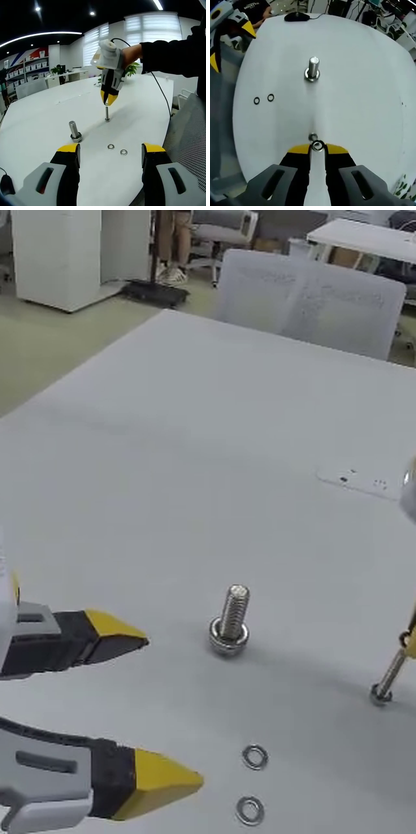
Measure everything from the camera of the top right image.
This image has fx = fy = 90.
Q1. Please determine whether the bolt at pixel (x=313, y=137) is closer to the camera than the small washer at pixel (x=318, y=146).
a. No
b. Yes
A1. a

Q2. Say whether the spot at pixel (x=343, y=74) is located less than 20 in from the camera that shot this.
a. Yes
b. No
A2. a

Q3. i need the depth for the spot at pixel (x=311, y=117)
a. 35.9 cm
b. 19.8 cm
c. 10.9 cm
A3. b

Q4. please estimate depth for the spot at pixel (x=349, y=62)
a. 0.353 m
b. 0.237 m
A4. b

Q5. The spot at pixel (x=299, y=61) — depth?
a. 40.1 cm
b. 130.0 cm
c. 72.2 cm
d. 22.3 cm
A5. d

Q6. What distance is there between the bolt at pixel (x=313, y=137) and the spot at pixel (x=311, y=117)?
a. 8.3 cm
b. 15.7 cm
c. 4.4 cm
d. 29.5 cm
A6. c

